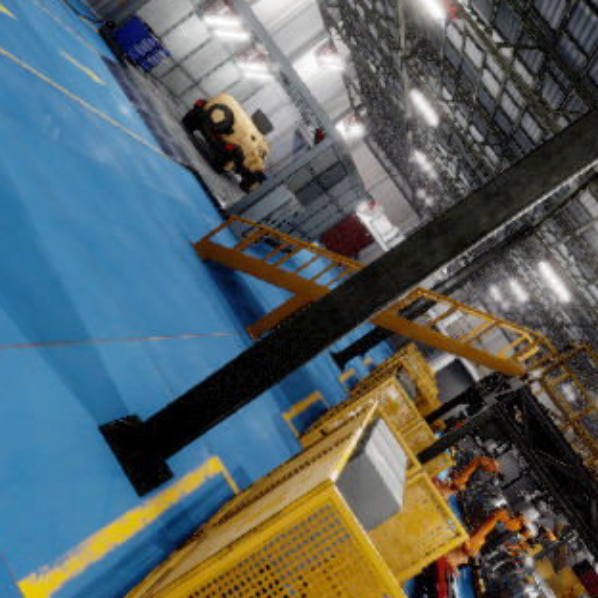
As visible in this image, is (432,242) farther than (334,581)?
Yes

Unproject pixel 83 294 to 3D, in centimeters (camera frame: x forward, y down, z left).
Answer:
(793, -7, 272)

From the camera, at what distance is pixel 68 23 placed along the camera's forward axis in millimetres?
17162

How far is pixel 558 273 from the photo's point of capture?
66.0 ft

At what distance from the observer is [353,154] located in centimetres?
5253

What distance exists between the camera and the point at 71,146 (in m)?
11.1

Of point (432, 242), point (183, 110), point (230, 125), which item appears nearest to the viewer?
point (432, 242)

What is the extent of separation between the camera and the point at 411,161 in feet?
117

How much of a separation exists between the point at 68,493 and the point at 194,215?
11.5 m

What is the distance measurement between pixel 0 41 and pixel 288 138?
32.4m

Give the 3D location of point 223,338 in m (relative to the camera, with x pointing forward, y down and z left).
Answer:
(11.89, 0.75, 1.42)

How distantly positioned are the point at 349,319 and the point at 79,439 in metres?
2.84

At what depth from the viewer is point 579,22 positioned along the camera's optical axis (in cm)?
1165

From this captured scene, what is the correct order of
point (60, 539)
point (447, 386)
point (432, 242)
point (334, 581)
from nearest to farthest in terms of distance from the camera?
point (334, 581) < point (60, 539) < point (432, 242) < point (447, 386)

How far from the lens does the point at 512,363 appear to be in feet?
41.5

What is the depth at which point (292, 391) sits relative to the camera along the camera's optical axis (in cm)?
1391

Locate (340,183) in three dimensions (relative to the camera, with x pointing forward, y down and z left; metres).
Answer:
(23.15, -4.42, -1.62)

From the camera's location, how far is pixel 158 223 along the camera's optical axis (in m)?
12.8

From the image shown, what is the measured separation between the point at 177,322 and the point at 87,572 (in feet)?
18.1

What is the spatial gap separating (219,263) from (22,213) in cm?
770

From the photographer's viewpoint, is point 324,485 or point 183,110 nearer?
point 324,485

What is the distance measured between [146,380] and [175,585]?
160 inches

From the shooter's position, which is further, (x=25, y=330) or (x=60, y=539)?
(x=25, y=330)
